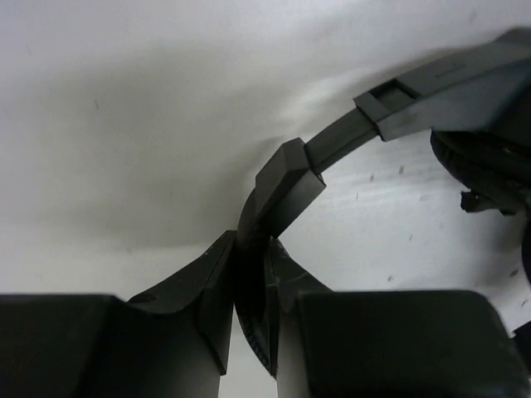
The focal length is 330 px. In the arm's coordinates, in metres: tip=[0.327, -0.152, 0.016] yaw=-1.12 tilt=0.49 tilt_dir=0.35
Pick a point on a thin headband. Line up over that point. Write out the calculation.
Thin headband: pixel (332, 145)
Where the gripper would land: (255, 238)
Error right in the image ≈ 0.026 m
Error up in the image ≈ 0.049 m
Image right, in the arm's axes = (cos(yaw), sin(yaw)) = (cos(-1.12), sin(-1.12)) = (0.436, -0.900)
Image up, in the arm's axes = (-sin(yaw), cos(yaw)) = (0.900, 0.436)
Move = error right × image right + error up × image up = 0.026 × (0.436, -0.900) + 0.049 × (0.900, 0.436) = (0.055, -0.002) m
Goal = tip + move = (0.327, -0.152) + (0.055, -0.002) = (0.382, -0.154) m
Length of the move = √(0.055² + (-0.002)²) = 0.055 m
Lined up to begin with (within 0.02 m)? 0.055 ≥ 0.02, so no
